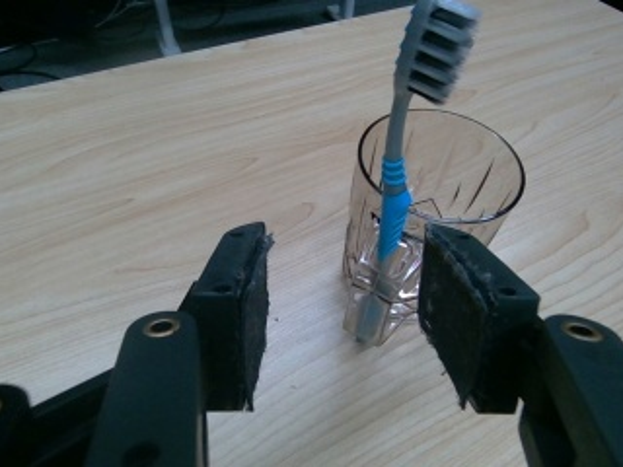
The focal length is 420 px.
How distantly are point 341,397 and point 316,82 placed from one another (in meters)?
0.29

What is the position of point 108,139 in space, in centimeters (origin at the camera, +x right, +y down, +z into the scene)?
(-16.6, -7.7, 34.1)

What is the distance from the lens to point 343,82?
0.41m

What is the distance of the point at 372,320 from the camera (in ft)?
0.67

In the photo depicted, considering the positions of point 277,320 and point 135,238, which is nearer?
point 277,320

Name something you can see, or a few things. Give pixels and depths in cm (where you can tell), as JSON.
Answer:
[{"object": "glass", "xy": [435, 209]}, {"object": "toothbrush", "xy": [396, 179], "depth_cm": 15.7}]

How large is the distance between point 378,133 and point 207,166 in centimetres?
16.1

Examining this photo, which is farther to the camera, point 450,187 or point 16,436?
point 450,187

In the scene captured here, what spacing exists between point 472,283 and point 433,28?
7.6 cm

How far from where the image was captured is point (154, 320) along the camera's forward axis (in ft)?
0.23

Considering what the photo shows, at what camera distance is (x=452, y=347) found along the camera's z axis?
8.6cm

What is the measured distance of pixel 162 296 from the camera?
25.8 centimetres

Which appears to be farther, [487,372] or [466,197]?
[466,197]

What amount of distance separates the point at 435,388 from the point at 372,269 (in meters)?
0.10

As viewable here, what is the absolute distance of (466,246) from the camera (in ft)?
0.30

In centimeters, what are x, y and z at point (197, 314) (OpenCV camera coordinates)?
(-2.0, 1.4, 7.4)

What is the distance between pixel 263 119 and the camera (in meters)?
0.37

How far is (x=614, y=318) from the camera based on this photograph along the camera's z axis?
26.7cm
